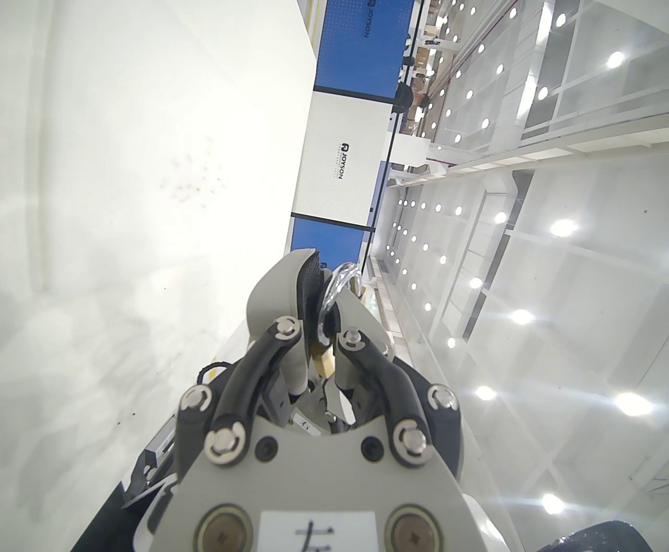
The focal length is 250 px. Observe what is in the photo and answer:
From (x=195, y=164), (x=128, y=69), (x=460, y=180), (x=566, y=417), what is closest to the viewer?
(x=128, y=69)

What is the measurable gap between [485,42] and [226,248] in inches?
474.93

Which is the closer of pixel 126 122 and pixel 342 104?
pixel 126 122

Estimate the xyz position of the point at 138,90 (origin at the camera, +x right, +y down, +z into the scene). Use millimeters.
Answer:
(-129, -128, 161)

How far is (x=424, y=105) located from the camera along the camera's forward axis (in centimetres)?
1007.2

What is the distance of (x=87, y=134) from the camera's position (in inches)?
5.37

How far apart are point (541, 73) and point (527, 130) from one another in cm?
147.1

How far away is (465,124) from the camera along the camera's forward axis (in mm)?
9072

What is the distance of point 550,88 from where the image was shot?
19.420 feet

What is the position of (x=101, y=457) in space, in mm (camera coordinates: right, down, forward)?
(-207, 166, 212)

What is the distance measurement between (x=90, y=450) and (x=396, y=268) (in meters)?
11.705

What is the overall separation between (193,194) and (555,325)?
8.773m

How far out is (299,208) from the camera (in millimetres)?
3120

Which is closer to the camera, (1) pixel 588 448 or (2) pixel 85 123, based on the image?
(2) pixel 85 123

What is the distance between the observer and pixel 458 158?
9.086m

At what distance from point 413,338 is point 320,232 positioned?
8.077 metres

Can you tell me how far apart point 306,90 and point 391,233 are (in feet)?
37.063

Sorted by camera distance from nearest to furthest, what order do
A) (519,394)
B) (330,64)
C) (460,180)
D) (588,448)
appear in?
(330,64)
(588,448)
(519,394)
(460,180)

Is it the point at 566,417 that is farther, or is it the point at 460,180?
the point at 460,180

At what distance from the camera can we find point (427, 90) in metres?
9.930

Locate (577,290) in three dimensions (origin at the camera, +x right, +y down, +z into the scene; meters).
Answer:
(6.214, 0.331, 5.830)

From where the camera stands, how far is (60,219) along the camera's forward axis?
0.136 m

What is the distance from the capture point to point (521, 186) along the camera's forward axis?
24.887 feet
